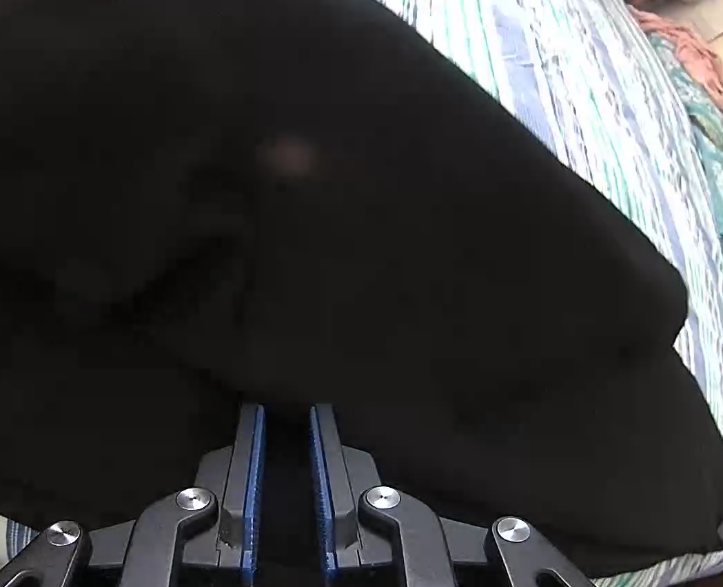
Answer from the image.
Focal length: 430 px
How far does the camera sit from point [484, 85]?
about 12.5 inches
What's the depth to point [526, 60]?
about 15.6 inches
I'd like the distance from the camera to point [547, 116].
about 14.3 inches
Under 26 inches from the camera, point [546, 115]?
yes
